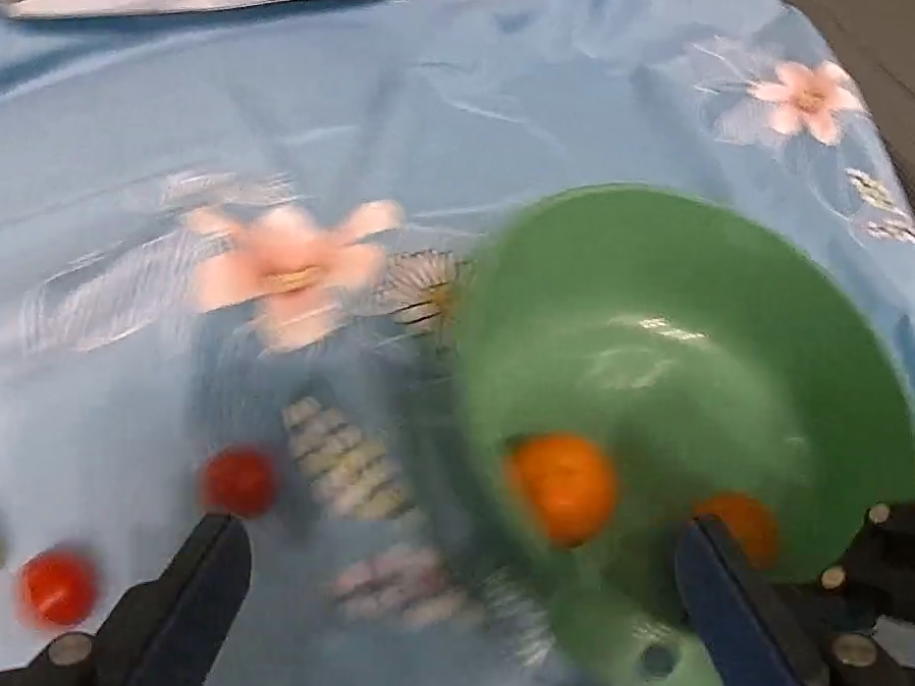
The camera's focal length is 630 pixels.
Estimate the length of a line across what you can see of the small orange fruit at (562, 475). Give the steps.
True span ~ 4.4 cm
Opposite edges: (534, 436), (600, 529)
Apparent span = sqrt((600 - 534)**2 + (529 - 436)**2) = 114 px
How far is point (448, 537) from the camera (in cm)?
20.6
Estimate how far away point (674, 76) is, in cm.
56.3
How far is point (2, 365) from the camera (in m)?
0.207
